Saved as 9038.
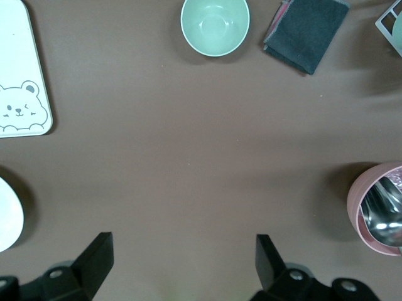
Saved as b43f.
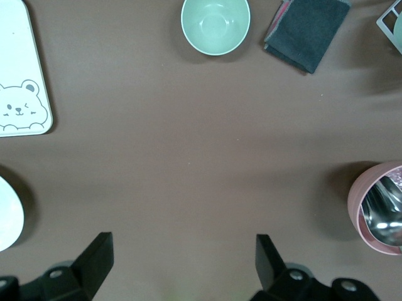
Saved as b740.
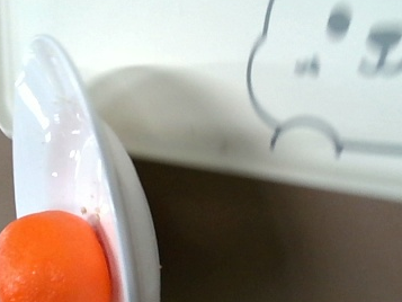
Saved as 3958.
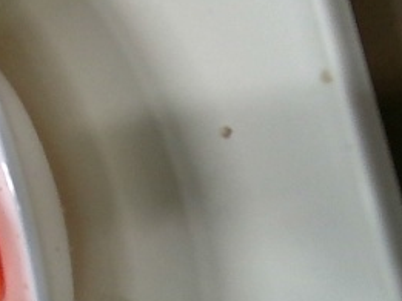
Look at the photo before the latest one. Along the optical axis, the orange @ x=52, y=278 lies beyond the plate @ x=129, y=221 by 0.028 meters.
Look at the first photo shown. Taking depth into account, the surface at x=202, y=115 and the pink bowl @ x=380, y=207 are 0.432 meters apart.
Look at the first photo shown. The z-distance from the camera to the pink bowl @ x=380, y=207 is 0.519 meters.
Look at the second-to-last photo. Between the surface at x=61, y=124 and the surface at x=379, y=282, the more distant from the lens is the surface at x=61, y=124.
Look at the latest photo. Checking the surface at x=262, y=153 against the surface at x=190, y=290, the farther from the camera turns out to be the surface at x=190, y=290.
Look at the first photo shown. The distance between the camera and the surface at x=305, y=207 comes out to 0.570 meters.
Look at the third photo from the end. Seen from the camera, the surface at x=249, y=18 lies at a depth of 0.471 meters.
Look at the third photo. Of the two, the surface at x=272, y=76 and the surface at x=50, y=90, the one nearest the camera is the surface at x=272, y=76.
